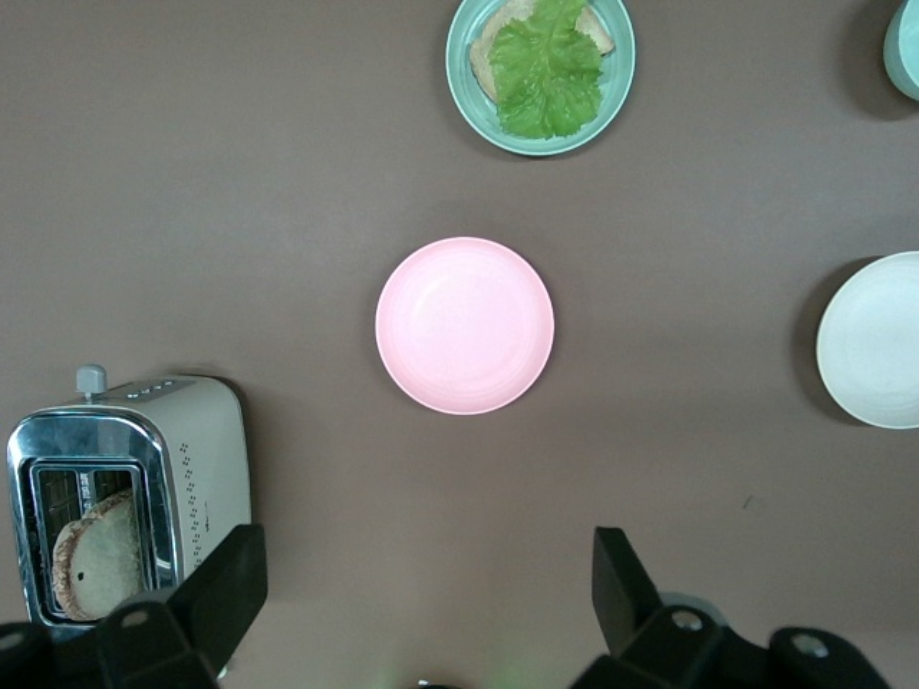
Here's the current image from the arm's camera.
Are the gripper fingertips closer than 21cm to the toaster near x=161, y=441? Return a boolean.
=> False
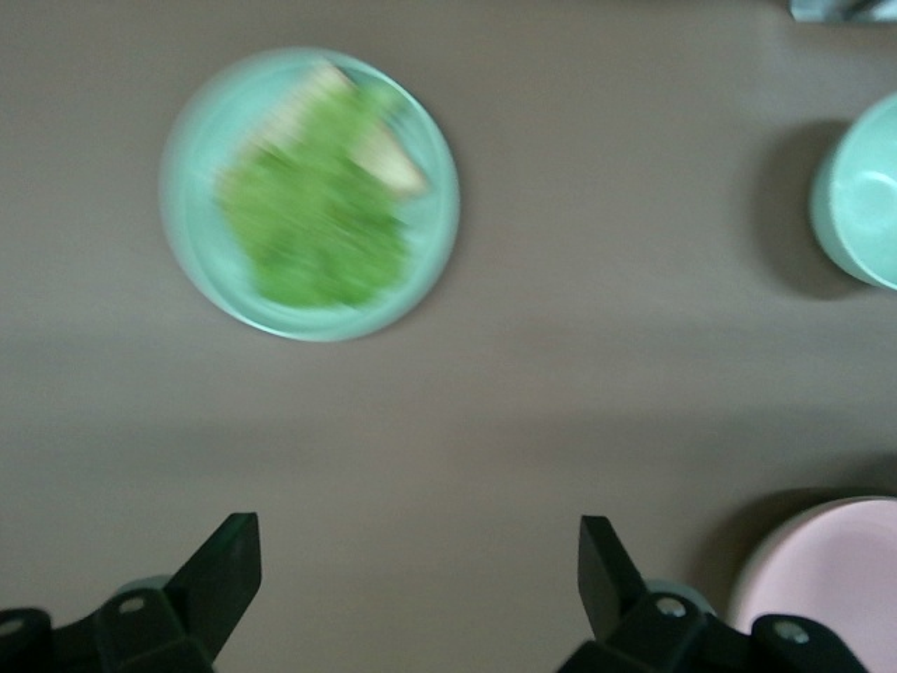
Are the gripper fingertips closer than 45cm to the blue plate near x=234, y=101? Return a boolean.
=> True
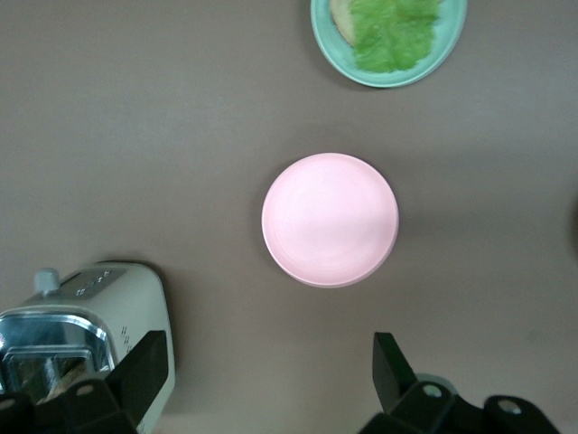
Are the gripper fingertips closer than 50cm to the toaster? Return a boolean.
=> True
